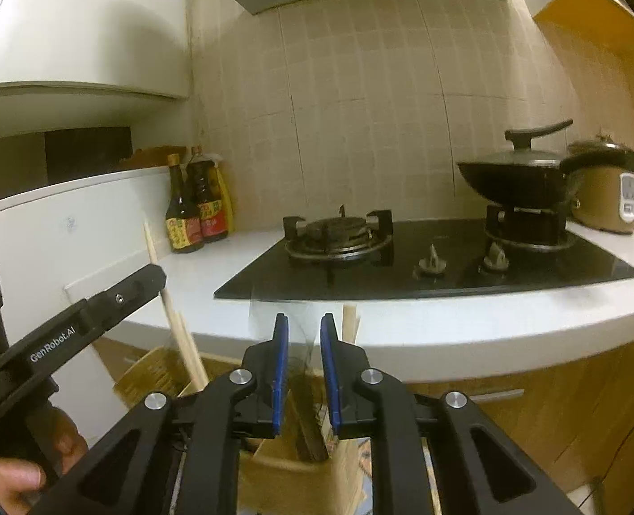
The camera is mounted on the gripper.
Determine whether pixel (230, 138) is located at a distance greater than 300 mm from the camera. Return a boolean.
True

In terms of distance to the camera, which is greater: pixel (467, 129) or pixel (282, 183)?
pixel (282, 183)

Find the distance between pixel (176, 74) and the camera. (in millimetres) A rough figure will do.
688

